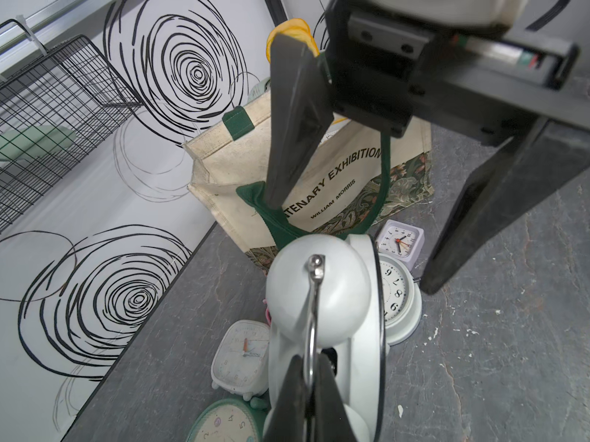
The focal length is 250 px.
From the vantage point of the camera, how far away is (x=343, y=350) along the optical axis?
4.21 inches

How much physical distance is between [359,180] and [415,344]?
0.223m

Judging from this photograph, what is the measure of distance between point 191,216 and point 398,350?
54.9cm

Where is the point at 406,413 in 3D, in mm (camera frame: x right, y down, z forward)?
(131, 211, 280)

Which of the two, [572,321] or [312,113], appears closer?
[312,113]

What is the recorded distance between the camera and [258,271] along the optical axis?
502mm

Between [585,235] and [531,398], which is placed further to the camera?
[585,235]

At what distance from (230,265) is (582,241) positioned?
57.1 cm

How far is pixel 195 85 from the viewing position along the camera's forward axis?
0.607 m

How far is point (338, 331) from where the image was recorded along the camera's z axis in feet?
0.331

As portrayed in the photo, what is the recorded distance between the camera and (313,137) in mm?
161

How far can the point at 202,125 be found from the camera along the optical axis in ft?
2.086

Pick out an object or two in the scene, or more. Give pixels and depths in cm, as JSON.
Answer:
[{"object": "white twin-bell alarm clock", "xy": [322, 299], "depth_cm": 10.1}, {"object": "cream canvas bag", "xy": [341, 179], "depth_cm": 33.4}]

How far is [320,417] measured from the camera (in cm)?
6.3

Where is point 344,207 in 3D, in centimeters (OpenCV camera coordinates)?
(7.8, -1.9, 38.2)

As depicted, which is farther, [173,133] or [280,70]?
[173,133]

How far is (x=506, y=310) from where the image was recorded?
29.0cm

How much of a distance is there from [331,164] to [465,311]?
250 millimetres
